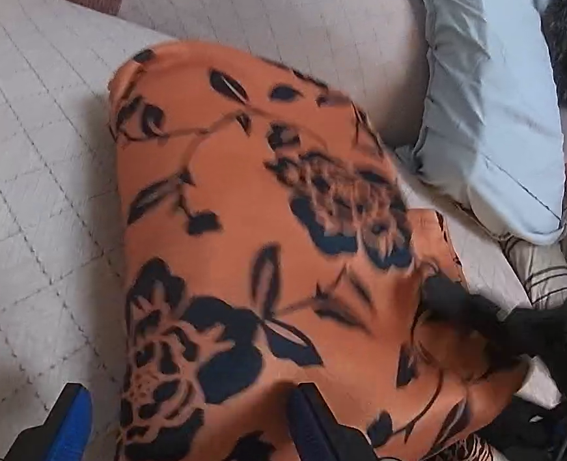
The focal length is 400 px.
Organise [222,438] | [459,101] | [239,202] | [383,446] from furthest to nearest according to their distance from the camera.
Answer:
[459,101] > [239,202] > [383,446] > [222,438]

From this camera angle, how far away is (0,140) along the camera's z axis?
196 millimetres

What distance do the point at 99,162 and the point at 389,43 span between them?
0.446 meters

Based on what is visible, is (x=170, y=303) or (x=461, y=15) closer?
(x=170, y=303)

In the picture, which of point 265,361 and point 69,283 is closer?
point 265,361

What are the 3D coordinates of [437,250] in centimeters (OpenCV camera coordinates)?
(13.9, 1.4, 34.1)

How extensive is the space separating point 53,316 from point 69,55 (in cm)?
24.8

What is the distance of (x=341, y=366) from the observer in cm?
13.5

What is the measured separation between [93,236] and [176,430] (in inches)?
5.04

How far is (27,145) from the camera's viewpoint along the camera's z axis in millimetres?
207

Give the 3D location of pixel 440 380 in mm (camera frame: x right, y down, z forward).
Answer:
(70, 60, 153)

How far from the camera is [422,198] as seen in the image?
1.690 ft

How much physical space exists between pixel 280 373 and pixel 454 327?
3.71 inches

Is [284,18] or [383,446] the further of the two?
[284,18]

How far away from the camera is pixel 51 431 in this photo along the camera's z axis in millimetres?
72

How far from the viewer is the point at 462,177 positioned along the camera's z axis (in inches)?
18.33

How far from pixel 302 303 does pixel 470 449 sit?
0.621ft

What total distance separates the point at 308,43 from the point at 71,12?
290mm

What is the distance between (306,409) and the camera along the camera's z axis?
9.8 cm

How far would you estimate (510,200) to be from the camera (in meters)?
0.503

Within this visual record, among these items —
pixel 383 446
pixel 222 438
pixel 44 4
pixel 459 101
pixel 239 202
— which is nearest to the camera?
pixel 222 438

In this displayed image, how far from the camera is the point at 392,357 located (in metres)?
0.151

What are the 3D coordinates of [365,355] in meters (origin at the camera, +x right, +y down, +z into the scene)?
(0.032, 0.046, 0.144)
